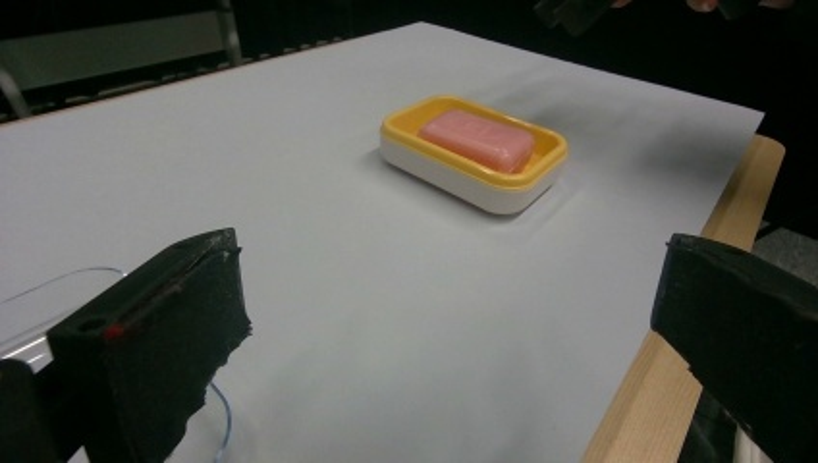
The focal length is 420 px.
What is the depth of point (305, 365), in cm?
19.9
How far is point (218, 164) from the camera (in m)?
0.332
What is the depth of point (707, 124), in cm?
43.6
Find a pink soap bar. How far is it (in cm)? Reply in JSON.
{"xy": [494, 143], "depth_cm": 29.3}
